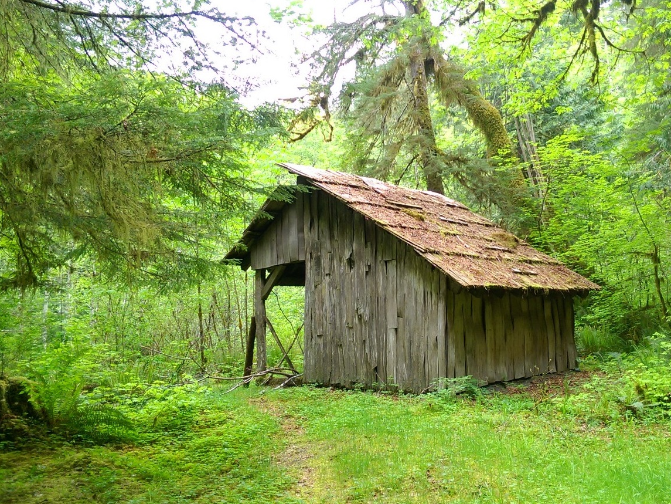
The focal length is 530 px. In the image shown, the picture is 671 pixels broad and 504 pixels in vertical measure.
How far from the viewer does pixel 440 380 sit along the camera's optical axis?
8727 mm

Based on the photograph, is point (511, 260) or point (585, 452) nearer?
point (585, 452)

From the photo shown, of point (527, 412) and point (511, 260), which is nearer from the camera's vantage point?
point (527, 412)

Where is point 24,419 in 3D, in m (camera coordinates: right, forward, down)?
(-3.51, 5.98, 1.89)

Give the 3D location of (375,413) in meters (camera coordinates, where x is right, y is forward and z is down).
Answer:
(0.58, 7.57, 2.30)

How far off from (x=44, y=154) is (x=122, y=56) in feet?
9.02

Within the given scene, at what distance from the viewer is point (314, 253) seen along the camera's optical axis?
11131mm

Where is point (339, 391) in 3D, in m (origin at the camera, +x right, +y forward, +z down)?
(0.08, 10.04, 2.64)

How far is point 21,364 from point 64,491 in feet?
12.7

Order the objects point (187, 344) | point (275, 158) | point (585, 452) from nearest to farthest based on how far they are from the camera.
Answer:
1. point (585, 452)
2. point (187, 344)
3. point (275, 158)

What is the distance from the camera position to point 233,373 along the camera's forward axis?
13723 mm

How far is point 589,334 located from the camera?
43.8 feet

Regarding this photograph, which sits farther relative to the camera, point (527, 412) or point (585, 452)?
point (527, 412)

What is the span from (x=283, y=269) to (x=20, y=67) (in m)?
7.04

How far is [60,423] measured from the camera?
20.5 ft

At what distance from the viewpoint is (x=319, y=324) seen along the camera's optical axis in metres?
11.0

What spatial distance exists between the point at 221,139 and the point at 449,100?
13799mm

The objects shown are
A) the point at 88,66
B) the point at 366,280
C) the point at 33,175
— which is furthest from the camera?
the point at 366,280

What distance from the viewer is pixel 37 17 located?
18.1 ft

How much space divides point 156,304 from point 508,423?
11038 millimetres

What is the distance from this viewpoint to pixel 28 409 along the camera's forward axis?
613cm

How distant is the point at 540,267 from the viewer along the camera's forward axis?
1115 centimetres

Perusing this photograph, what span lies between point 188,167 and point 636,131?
12182 millimetres
